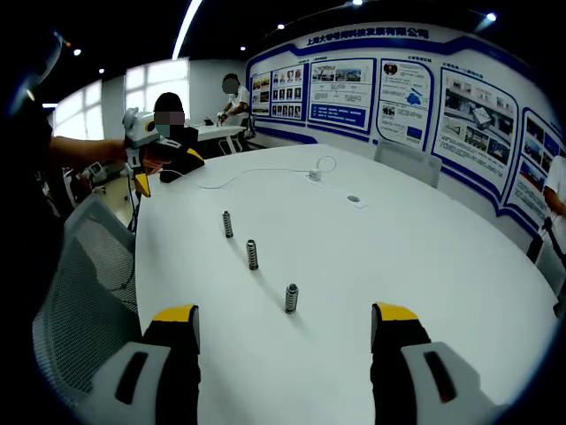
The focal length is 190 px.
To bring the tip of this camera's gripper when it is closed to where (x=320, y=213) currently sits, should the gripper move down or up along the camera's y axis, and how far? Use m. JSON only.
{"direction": "up", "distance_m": 0.074}

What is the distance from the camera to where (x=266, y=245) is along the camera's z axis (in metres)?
0.359

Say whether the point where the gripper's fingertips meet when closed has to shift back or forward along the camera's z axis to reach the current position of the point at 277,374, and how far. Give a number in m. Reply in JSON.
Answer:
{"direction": "forward", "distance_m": 0.038}

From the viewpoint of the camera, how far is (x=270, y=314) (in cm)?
23.7

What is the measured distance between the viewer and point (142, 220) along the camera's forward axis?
1.345 ft

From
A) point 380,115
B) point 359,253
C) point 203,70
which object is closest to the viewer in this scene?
point 359,253

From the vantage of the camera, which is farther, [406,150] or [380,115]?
[380,115]

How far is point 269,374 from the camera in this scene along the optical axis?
16.4 cm

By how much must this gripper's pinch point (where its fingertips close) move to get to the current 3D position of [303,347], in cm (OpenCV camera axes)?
(1.8, 10.2, 7.1)

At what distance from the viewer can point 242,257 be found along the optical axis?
0.331 meters

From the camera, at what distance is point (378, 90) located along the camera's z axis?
1644mm

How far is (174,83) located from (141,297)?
15.806ft

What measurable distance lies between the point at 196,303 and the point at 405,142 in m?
2.288

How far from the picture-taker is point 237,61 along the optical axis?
11.156ft

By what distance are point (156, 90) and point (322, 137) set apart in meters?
3.903

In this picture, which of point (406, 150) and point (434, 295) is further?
point (406, 150)

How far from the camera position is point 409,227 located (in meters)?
0.429

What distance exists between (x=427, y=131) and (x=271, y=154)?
173.3cm

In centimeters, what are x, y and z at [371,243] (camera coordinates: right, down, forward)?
(18.5, 5.4, 37.2)

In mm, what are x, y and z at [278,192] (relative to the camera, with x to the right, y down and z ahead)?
(-25, -79, 558)

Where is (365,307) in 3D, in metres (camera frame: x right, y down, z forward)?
(0.122, 0.137, 0.246)

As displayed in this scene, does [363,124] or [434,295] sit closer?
[434,295]

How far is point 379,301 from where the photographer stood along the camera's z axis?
0.253 metres

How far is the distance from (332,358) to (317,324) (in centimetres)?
5.5

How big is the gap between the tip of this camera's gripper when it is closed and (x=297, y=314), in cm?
13.6

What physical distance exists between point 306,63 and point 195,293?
3.374 metres

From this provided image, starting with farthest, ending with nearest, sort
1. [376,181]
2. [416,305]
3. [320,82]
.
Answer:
[320,82]
[376,181]
[416,305]
